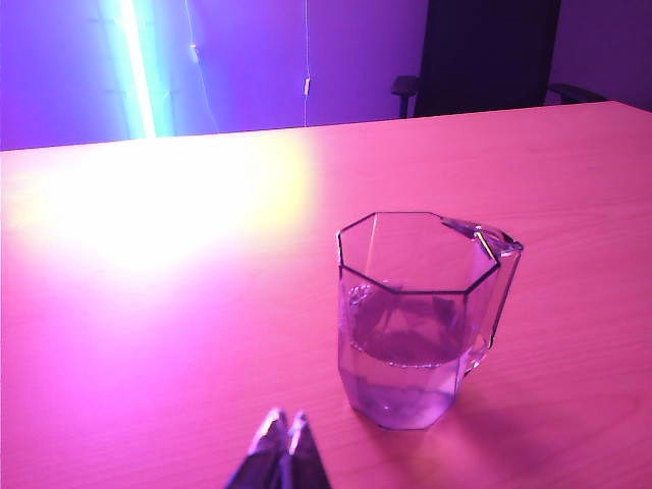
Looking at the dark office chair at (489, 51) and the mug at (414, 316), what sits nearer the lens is the mug.
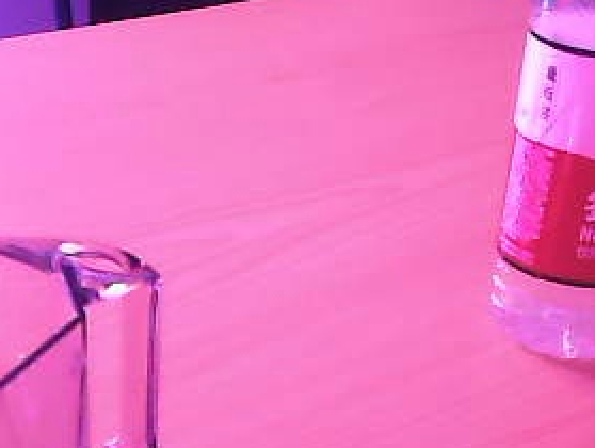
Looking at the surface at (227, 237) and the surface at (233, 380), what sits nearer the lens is the surface at (233, 380).
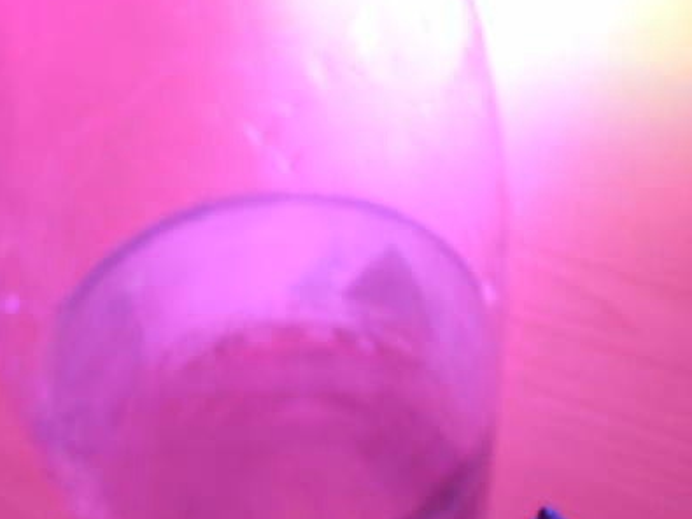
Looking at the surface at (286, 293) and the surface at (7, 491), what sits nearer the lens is the surface at (7, 491).
